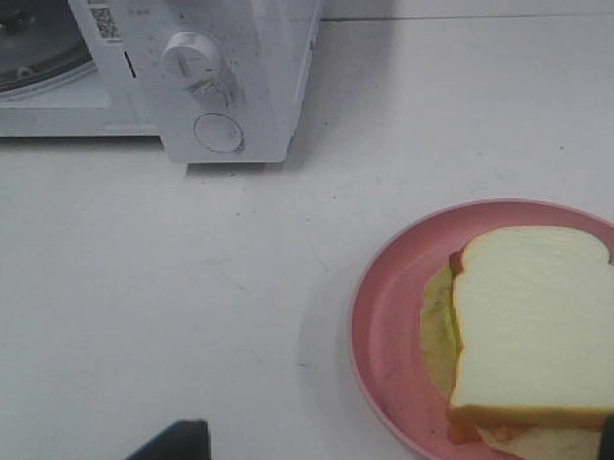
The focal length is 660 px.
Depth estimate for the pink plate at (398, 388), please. Looking through the camera, the pink plate at (398, 388) is about 403 millimeters away.
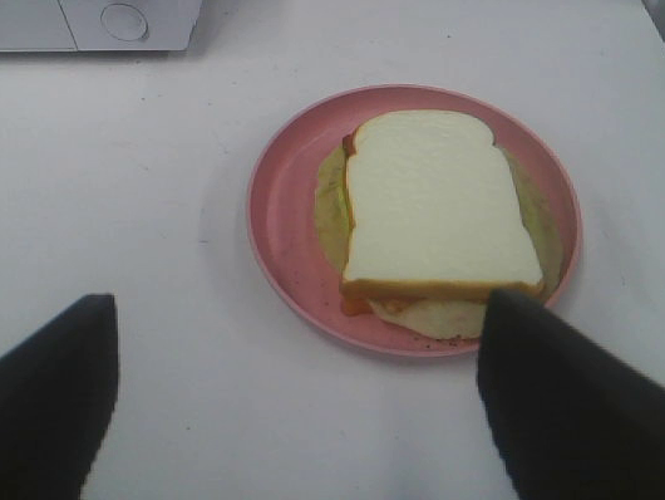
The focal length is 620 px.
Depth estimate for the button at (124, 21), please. Looking through the camera, the button at (124, 21) is about 501 millimeters away.
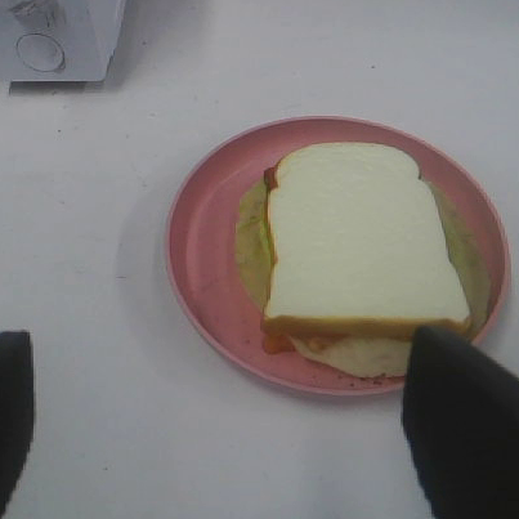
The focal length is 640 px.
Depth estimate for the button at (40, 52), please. Looking through the camera, the button at (40, 52) is about 501 millimeters away.
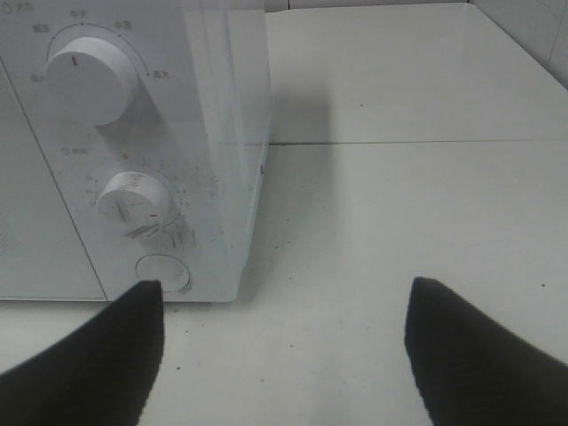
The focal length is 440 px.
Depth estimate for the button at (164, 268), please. Looking through the camera, the button at (164, 268) is about 291 millimeters away.
